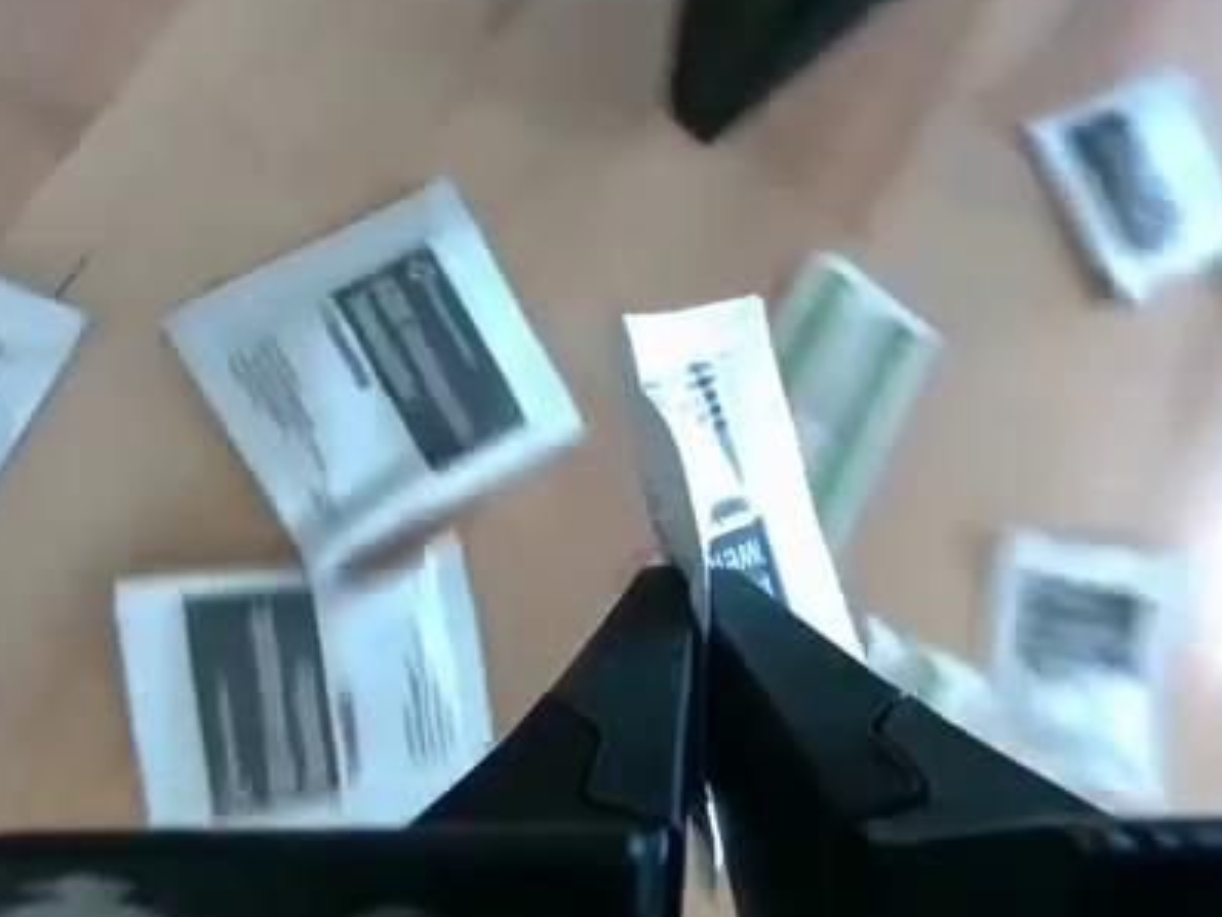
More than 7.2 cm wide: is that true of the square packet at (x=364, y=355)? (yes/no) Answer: No.
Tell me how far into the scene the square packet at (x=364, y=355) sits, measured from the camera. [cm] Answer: ~17.7 cm.
